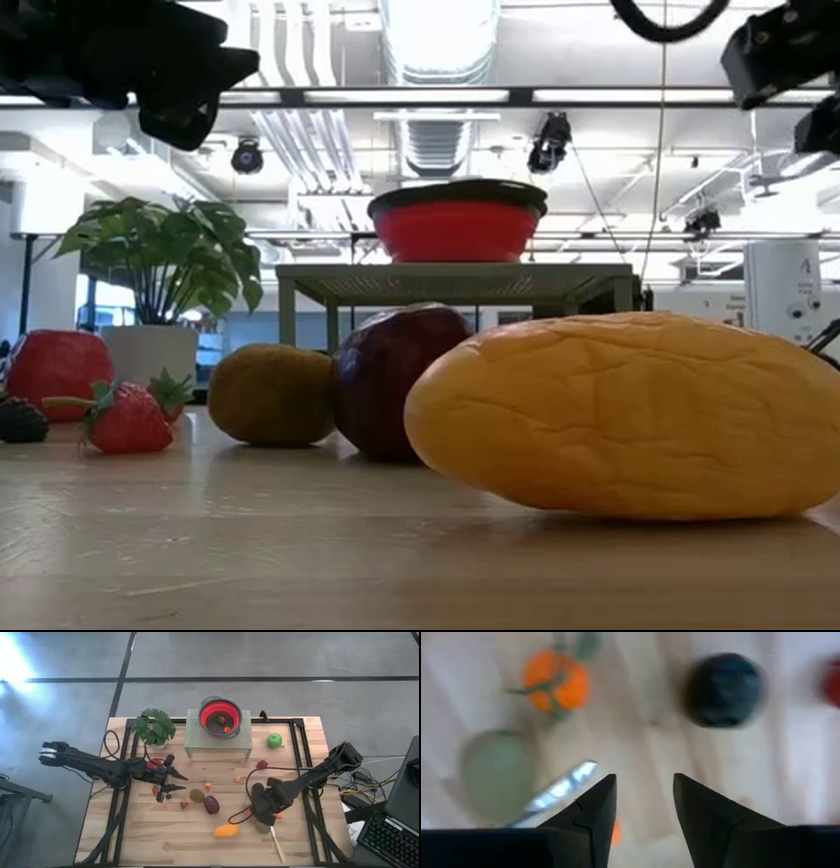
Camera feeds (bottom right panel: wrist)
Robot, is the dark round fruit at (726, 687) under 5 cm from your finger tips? no
